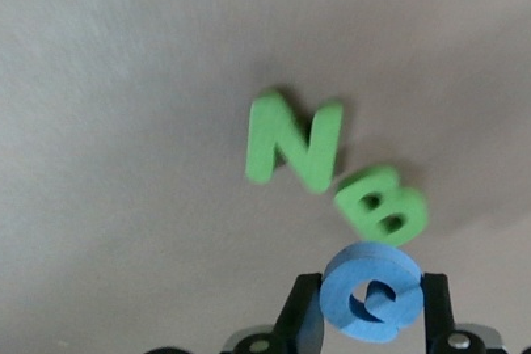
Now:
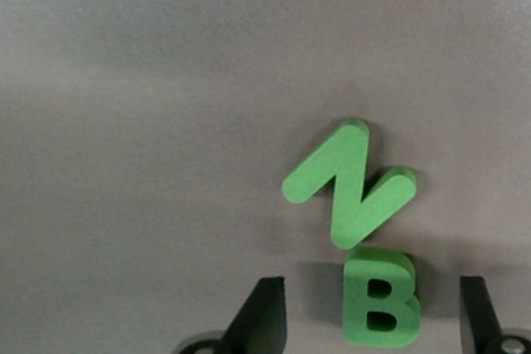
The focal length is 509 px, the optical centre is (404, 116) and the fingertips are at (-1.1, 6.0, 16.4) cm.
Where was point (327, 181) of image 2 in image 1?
[274, 151]
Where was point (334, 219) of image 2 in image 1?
[300, 174]
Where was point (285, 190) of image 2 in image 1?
[252, 177]
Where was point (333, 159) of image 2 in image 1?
[264, 132]
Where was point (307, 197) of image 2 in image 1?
[270, 173]
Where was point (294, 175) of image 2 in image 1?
[249, 161]
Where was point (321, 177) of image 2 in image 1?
[268, 150]
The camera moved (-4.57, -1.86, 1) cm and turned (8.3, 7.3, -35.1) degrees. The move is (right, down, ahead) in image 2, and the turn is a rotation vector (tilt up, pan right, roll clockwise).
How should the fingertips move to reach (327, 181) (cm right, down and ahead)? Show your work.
In image 1: (274, 151)
Lens distortion: small
With the camera's turn undone = (274, 151) rotated by (-8.3, -7.3, 35.1) degrees = (186, 119)
Parallax in x = 186 - 327 = -141 px
Pixels from centre = 186 - 404 = -218 px
Depth = (focal length · move right - pixels from centre · move ahead) / parallax = (509 · (-4.57) - (-218) · 1) / (-141) = (-2326.13 - (-218)) / (-141) = -2108.13 / (-141) = 15.0 cm
Right of the camera = (x - centre x) · depth / focal length = (327 - 404) · 15.0 / 509 = -2.3 cm
Down from the camera = (y - centre y) · depth / focal length = (181 - 116) · 15.0 / 509 = 1.9 cm
From the fingertips = (right, down, depth) - fingertips = (-2.3, 1.9, 15.0) - (-1.1, 6.0, 16.4) = (-1.2, -4.1, -1.4) cm
Would closing now pinch that exact spot? no
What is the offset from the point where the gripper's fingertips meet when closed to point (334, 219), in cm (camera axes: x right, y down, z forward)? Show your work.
In image 1: (300, 174)
Lens distortion: small
With the camera's turn undone = (300, 174) rotated by (-8.3, -7.3, 35.1) degrees = (194, 154)
Parallax in x = 194 - 334 = -140 px
Pixels from centre = 194 - 404 = -210 px
Depth = (focal length · move right - pixels from centre · move ahead) / parallax = (509 · (-4.57) - (-210) · 1) / (-140) = (-2326.13 - (-210)) / (-140) = -2116.13 / (-140) = 15.1 cm
Right of the camera = (x - centre x) · depth / focal length = (334 - 404) · 15.1 / 509 = -2.1 cm
Down from the camera = (y - centre y) · depth / focal length = (219 - 116) · 15.1 / 509 = 3.1 cm
From the fingertips = (right, down, depth) - fingertips = (-2.1, 3.1, 15.1) - (-1.1, 6.0, 16.4) = (-1.0, -2.9, -1.3) cm
Would closing now pinch that exact spot? no
